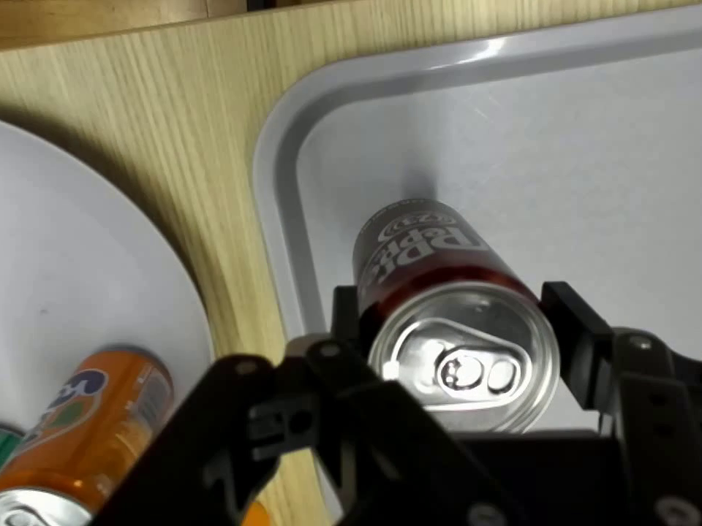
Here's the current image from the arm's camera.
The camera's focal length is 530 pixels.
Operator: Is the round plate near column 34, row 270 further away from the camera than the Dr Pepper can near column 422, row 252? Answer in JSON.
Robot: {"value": true}
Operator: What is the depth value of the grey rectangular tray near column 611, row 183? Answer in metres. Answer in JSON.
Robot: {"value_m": 0.274}
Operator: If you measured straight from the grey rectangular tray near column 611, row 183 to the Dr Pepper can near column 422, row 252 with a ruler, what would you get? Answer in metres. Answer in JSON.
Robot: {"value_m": 0.162}
